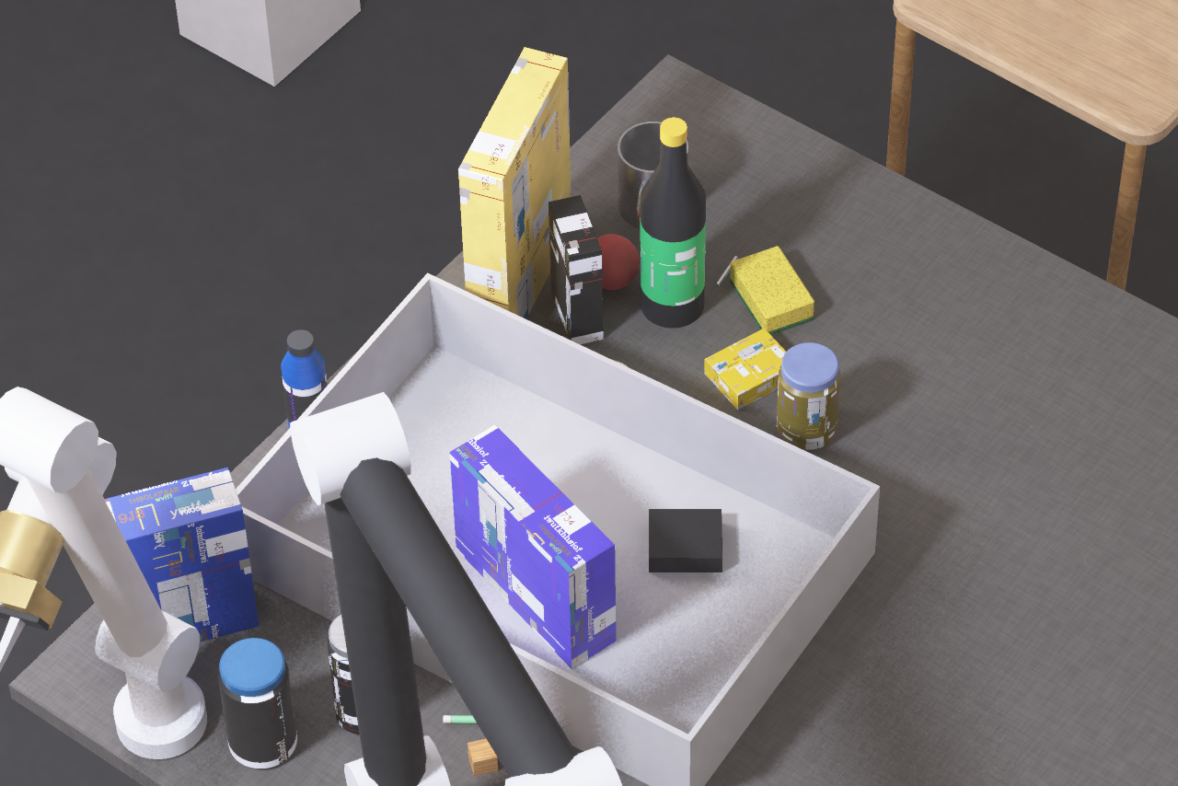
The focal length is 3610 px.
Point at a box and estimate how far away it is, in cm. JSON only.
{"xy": [516, 183], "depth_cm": 409.6}
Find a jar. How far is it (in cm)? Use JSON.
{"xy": [257, 703], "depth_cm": 378.4}
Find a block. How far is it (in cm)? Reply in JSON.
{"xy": [482, 757], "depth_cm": 385.6}
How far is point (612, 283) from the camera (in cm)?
428.4
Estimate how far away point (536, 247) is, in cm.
424.8
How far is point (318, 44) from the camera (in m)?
5.59
